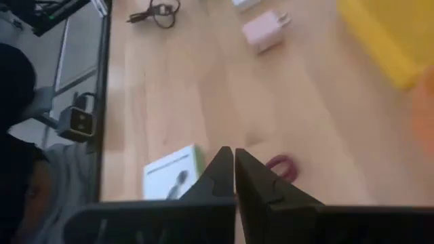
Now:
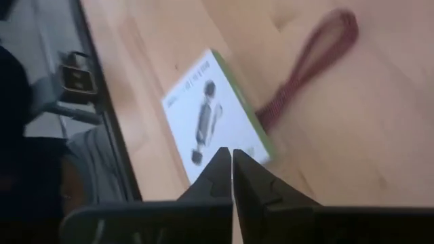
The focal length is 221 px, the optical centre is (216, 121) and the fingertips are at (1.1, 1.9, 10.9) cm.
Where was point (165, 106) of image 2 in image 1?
[145, 172]
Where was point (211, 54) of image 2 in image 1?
[192, 150]
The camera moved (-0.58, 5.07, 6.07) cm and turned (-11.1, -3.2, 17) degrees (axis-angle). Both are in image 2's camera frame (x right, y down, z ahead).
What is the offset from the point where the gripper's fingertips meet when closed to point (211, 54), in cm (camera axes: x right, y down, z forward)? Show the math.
In image 1: (192, 150)
Lens distortion: small
With the camera's turn undone = (192, 150) rotated by (11.1, 3.2, -17) degrees = (208, 111)
Parallax in y = 111 - 54 = 57 px
Pixels from centre = 111 - 121 = -10 px
Depth = (focal length * move down - pixels from centre * move ahead) / parallax = (221 * 5.07 - (-10) * 6.07) / 57 = (1120.47 - (-60.7)) / 57 = 1181.17 / 57 = 20.7 cm
Right of the camera = (x - centre x) * depth / focal length = (211 - 216) * 20.7 / 221 = -0.5 cm
Down from the camera = (y - centre y) * depth / focal length = (54 - 121) * 20.7 / 221 = -6.3 cm
Offset = (right, down, depth) - fingertips = (-0.5, -6.3, 20.7) - (1.1, 1.9, 10.9) = (-1.6, -8.2, 9.8) cm
Between the fingers? no
